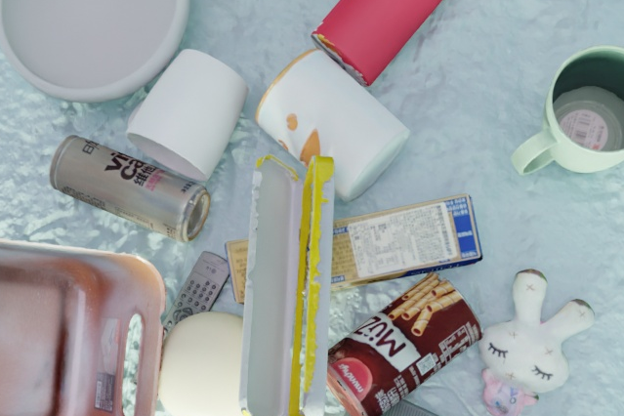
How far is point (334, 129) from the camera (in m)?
0.711
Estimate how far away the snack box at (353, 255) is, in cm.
75.2
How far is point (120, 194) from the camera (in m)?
0.762
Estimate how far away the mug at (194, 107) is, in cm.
78.6
